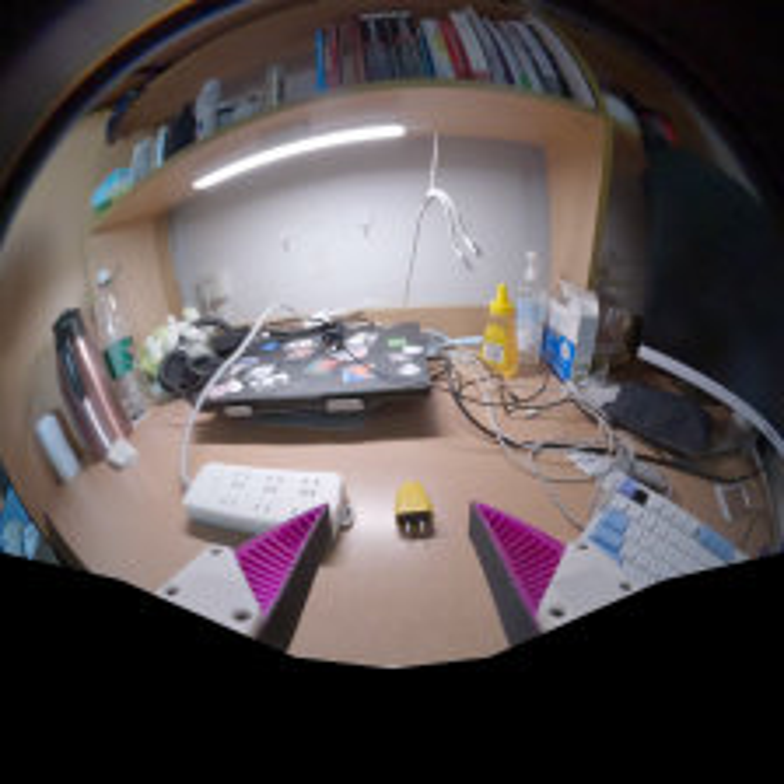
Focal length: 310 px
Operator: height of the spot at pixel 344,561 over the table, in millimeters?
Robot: 0mm
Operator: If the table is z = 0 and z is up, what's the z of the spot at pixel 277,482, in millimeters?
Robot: 30mm
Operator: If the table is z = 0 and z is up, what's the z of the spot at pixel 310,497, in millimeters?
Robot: 30mm
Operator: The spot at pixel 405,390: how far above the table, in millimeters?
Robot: 57mm
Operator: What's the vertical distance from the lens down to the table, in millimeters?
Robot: 246mm
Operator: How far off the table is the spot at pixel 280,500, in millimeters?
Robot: 30mm
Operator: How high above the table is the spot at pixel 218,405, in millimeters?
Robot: 50mm
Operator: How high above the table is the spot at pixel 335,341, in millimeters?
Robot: 78mm
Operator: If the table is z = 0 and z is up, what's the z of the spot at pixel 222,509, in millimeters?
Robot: 31mm
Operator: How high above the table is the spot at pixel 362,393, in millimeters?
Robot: 57mm
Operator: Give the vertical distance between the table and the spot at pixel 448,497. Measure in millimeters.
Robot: 0mm
